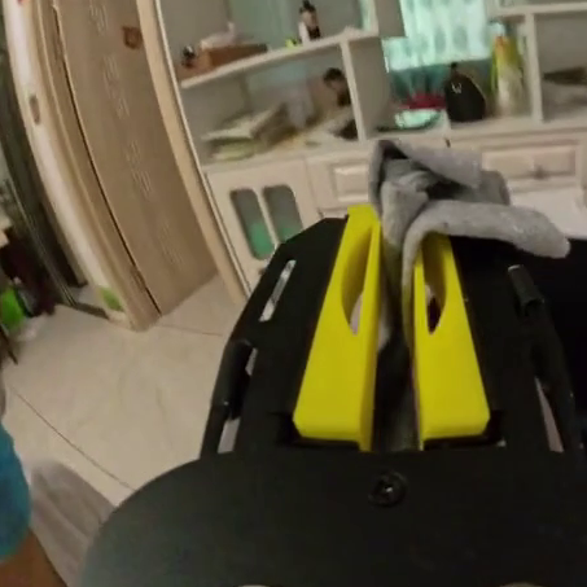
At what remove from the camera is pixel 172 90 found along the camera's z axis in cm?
164.6

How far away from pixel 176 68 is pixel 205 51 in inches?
8.51

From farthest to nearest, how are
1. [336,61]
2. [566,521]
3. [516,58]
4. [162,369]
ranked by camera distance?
[162,369]
[336,61]
[516,58]
[566,521]

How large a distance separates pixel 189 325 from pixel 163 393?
0.523 metres

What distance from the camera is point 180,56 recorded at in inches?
62.60

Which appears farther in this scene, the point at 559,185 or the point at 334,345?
the point at 559,185

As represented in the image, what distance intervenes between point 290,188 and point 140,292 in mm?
1548

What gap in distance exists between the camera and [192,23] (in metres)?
1.597

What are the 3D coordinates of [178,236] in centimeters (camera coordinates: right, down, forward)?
(-84.9, -37.8, 263.8)

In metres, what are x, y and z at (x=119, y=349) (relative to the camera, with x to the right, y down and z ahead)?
(-1.229, 0.419, 2.515)

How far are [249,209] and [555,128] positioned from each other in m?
1.467

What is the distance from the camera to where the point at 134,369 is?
90.35 inches

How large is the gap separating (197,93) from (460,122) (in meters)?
1.325

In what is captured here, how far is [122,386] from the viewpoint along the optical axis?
7.230 ft

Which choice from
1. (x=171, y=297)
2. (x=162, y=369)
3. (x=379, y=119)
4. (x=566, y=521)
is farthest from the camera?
(x=171, y=297)

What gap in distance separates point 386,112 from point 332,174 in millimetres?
416

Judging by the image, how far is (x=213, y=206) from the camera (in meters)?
1.948

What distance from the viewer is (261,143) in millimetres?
1634

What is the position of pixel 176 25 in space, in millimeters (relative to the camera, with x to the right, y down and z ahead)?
(-706, -1289, 1543)

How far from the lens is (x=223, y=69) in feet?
4.655

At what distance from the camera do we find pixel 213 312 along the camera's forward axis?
2462mm

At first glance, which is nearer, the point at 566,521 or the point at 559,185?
the point at 566,521
